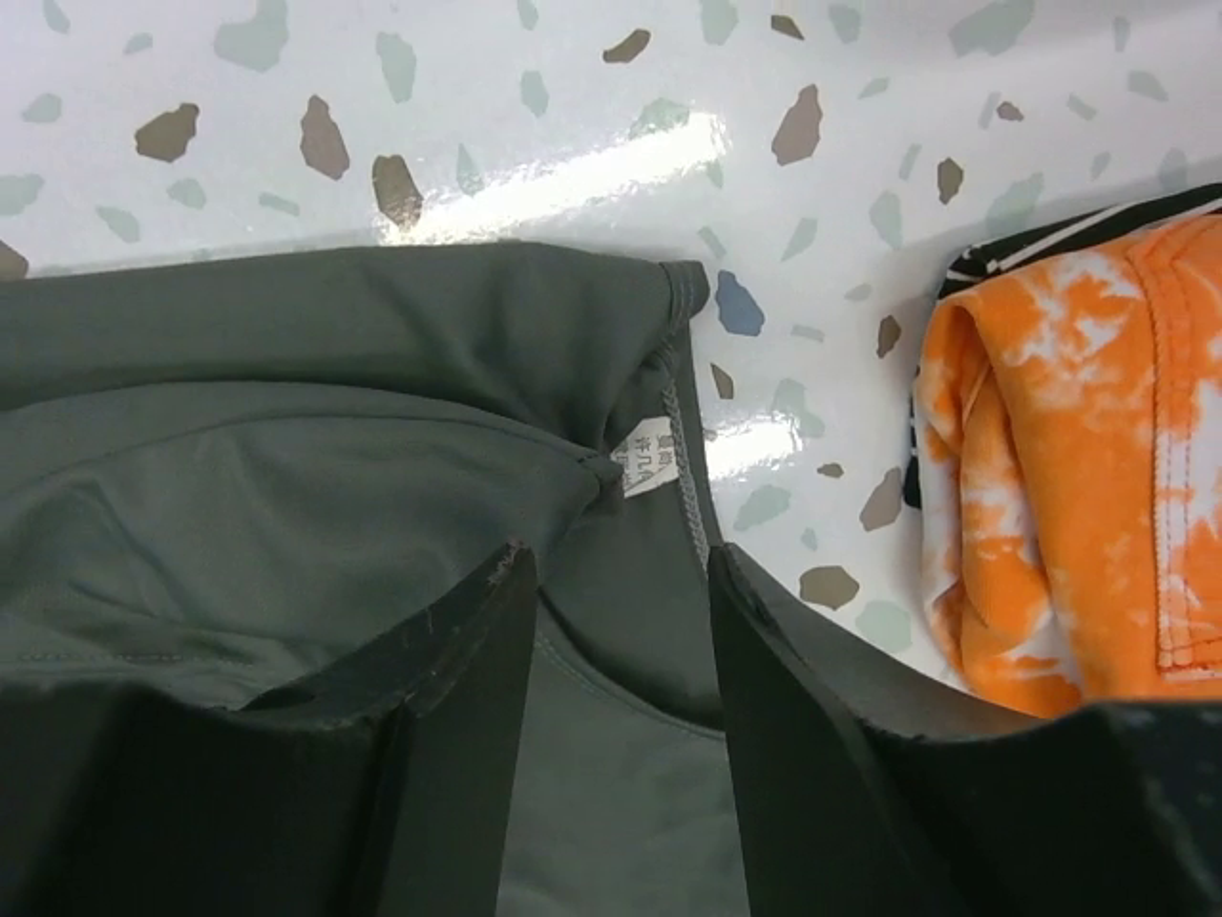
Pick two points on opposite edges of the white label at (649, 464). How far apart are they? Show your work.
True span ≈ 2.0 cm
Opposite edges: (637, 427), (656, 485)
Apparent span = sqrt((656 - 637)^2 + (485 - 427)^2) = 61 px
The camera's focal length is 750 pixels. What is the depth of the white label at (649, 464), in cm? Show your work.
Distance = focal length * true span / apparent span = 750 * 2.0 / 61 = 24.6 cm
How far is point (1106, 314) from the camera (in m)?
0.191
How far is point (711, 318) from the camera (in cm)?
22.7
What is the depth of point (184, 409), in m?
0.196
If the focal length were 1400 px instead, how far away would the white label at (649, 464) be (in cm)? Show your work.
Distance = focal length * true span / apparent span = 1400 * 2.0 / 61 = 45.9 cm
